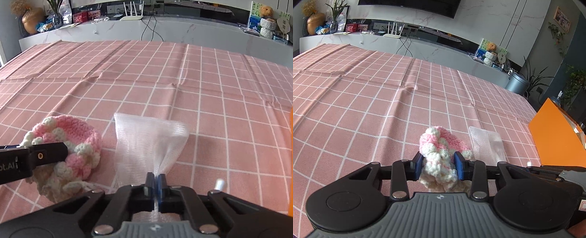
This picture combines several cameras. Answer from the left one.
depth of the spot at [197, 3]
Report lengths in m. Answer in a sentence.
The camera sees the spot at [197, 3] at a depth of 1.352 meters.
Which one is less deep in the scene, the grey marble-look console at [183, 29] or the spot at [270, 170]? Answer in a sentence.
Of the spot at [270, 170] and the grey marble-look console at [183, 29], the one nearer the lens is the spot at [270, 170].
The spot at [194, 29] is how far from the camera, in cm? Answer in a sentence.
Seen from the camera, the spot at [194, 29] lies at a depth of 130.5 centimeters.
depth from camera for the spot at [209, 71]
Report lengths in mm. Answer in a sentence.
The camera sees the spot at [209, 71] at a depth of 353 millimeters.
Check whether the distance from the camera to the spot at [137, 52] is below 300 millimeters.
no
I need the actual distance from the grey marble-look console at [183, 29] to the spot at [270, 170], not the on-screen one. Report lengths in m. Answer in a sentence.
A string stretched from the grey marble-look console at [183, 29] to the spot at [270, 170] would measure 1.426 meters.
